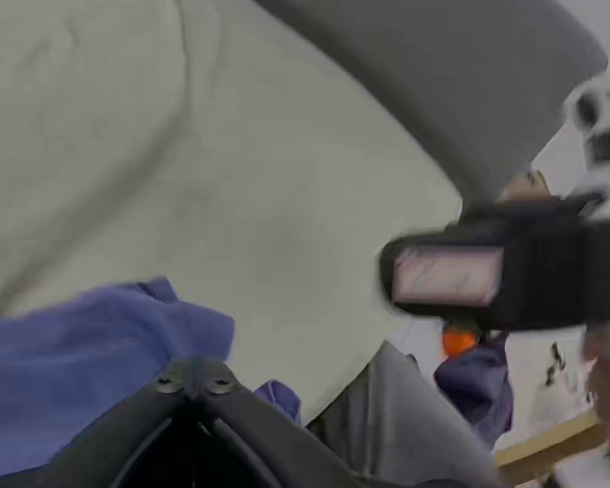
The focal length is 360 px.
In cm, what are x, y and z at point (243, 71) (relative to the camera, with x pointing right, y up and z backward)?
(-8.5, 26.7, -51.2)

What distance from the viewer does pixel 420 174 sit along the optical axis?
2.324 feet

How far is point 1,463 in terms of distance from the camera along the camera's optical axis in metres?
0.088

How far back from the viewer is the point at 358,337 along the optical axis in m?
0.329

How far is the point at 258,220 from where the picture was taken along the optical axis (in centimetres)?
32.7

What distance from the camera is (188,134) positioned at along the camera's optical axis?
1.096 ft

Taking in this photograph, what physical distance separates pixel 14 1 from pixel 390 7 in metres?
0.812

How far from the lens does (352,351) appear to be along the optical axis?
0.314 metres

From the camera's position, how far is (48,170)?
0.208m

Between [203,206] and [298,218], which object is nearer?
[203,206]

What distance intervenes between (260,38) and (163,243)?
0.608 m

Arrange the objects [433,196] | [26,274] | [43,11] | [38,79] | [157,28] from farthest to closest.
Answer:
1. [433,196]
2. [157,28]
3. [43,11]
4. [38,79]
5. [26,274]

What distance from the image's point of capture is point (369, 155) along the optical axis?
58.8cm

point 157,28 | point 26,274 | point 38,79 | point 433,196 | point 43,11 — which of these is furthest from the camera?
point 433,196

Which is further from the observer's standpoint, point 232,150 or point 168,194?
point 232,150

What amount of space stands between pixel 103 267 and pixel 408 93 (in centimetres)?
82.6

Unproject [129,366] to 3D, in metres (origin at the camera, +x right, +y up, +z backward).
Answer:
(-0.075, -0.058, -0.144)

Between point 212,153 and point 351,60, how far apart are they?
2.245ft

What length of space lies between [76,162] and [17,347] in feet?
0.511

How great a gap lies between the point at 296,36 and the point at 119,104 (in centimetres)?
72.4

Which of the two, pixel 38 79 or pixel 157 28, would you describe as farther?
pixel 157 28

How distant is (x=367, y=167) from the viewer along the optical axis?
55.4cm

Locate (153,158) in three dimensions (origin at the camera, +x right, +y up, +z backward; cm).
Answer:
(-12.9, 7.4, -28.5)
